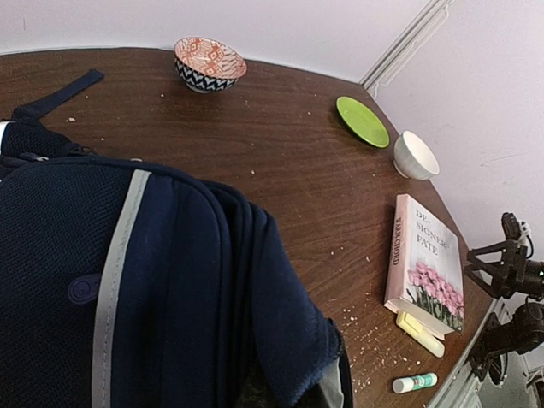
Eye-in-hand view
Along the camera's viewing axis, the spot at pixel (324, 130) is 21.0 inches out.
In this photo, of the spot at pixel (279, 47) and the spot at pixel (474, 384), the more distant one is the spot at pixel (279, 47).
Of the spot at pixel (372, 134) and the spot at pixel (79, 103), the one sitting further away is the spot at pixel (372, 134).
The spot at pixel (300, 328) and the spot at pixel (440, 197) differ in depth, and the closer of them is the spot at pixel (300, 328).
